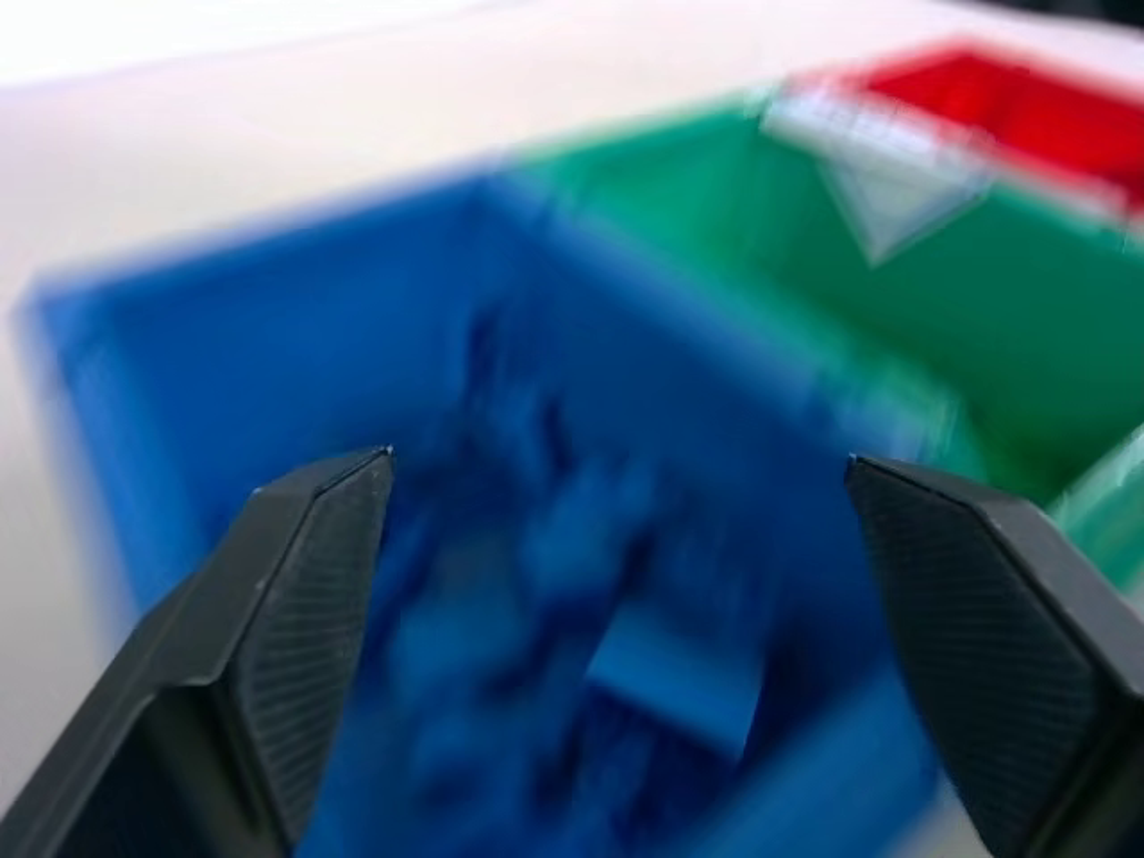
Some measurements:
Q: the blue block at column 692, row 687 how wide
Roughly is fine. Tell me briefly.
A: The blue block at column 692, row 687: about 19 millimetres.
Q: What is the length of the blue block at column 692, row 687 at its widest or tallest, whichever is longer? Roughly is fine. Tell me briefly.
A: 34 millimetres end to end.
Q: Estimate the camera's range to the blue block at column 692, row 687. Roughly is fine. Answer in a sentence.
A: The camera is 148 millimetres from the blue block at column 692, row 687.
